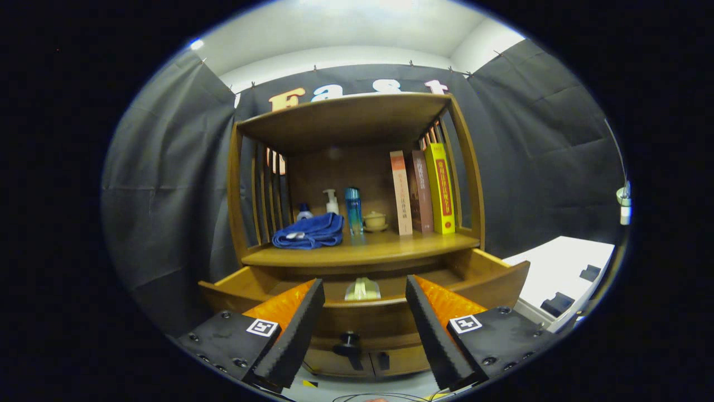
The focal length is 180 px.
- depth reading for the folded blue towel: 520 millimetres
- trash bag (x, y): Trash bag not found
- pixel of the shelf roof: <346, 114>
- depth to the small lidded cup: 689 millimetres
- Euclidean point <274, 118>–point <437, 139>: 531 millimetres
